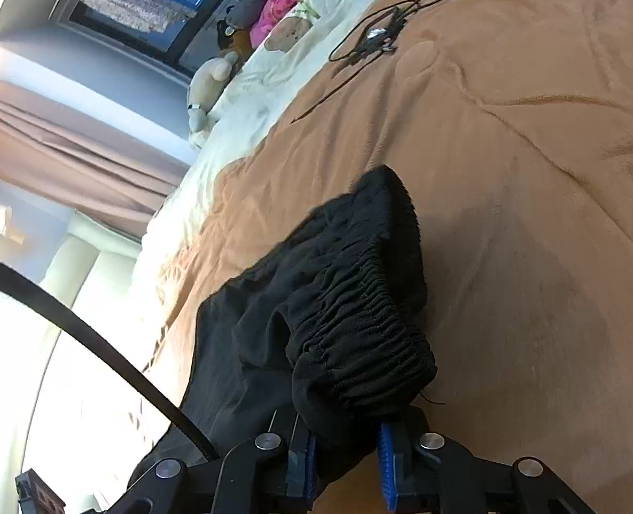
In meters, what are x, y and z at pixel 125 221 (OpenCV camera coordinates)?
(-0.985, -0.205, 1.525)

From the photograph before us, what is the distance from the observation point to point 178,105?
153.5 centimetres

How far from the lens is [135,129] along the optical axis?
1278 millimetres

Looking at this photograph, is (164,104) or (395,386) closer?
(395,386)

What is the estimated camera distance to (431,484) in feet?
0.185

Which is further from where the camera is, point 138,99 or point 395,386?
point 138,99

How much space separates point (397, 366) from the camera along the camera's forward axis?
0.264ft

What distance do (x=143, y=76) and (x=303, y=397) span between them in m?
1.962

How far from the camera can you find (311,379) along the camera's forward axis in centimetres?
8.4

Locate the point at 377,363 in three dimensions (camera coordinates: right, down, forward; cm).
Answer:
(1.5, 2.7, 8.2)

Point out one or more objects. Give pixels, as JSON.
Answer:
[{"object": "thin black cord", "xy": [377, 36]}]

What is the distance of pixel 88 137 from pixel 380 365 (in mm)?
1613

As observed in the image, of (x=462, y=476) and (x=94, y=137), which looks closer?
(x=462, y=476)

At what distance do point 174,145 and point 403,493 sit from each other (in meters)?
1.613

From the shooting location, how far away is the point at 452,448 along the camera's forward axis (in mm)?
64

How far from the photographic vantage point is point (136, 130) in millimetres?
1282

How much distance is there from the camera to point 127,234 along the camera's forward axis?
1.599 metres

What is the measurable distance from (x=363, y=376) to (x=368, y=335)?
0.011 metres
